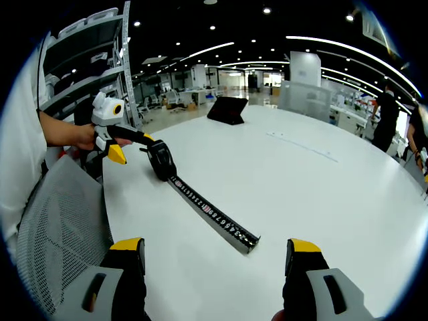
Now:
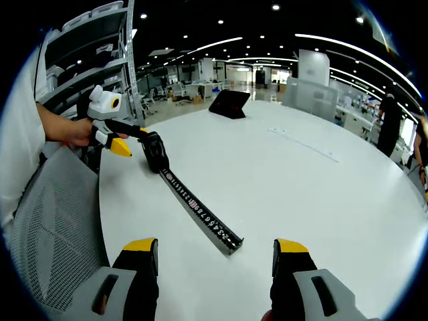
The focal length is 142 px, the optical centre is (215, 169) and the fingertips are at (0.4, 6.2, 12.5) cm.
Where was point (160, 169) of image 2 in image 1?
[168, 177]
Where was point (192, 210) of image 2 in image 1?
[207, 214]
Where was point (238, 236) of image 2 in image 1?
[255, 235]
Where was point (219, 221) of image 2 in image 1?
[234, 223]
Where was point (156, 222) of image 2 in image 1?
[167, 228]
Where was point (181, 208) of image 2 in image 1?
[194, 214]
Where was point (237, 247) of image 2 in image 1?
[254, 245]
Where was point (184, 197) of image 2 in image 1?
[197, 203]
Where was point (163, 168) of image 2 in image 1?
[171, 176]
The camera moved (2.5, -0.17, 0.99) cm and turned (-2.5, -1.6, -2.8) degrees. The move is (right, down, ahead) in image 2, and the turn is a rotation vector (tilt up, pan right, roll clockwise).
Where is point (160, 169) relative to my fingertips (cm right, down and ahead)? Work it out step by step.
Same point in image 1: (168, 177)
Lens distortion: too large to triangulate
Depth: about 30.6 cm
Right of the camera: about -12.7 cm
Down from the camera: about -0.1 cm
From the fingertips = (right, down, depth) - fingertips = (-12.7, -0.1, 30.6) - (0.4, 6.2, 12.5) = (-13.1, -6.3, 18.1) cm
Between the fingers? no
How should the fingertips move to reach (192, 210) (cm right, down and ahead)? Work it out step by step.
Same point in image 1: (207, 214)
Lens distortion: small
Without the rotation = (207, 214) rotated by (2.5, 1.6, 2.8) degrees = (209, 207)
Shift in x = 209 - 192 = 17 px
Pixels from centre = 209 - 215 = -6 px
Depth = (focal length * move right - pixels from centre * move ahead) / shift = (142 * 2.5 - (-6) * 0.99) / 17 = (355 - (-5.94)) / 17 = 360.94 / 17 = 21.2 cm
Right of the camera: about -3.6 cm
Down from the camera: about 6.3 cm
From the fingertips = (right, down, depth) - fingertips = (-3.6, 6.3, 21.2) - (0.4, 6.2, 12.5) = (-4.0, 0.1, 8.7) cm
Between the fingers? no
